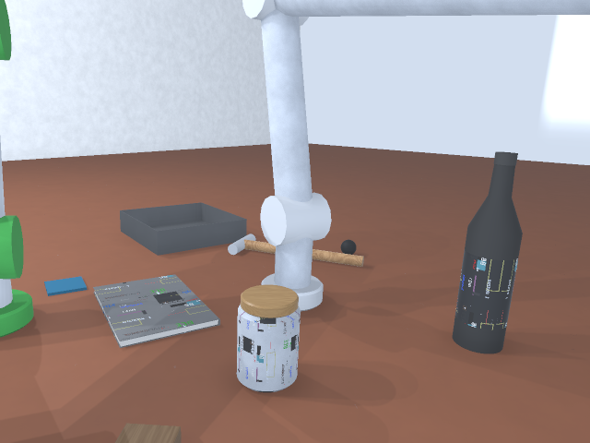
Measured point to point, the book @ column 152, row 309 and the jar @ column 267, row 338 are 29.7 centimeters apart.
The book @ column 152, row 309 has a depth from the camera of 74.1 centimeters.
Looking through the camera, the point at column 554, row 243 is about 133.3 centimeters away.
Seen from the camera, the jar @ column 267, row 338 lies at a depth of 52.8 centimeters.
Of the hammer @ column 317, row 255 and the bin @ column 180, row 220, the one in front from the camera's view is the hammer.
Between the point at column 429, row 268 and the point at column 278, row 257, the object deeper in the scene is the point at column 429, row 268.
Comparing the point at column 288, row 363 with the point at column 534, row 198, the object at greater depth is the point at column 534, row 198.
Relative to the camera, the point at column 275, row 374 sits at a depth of 54.1 centimeters.
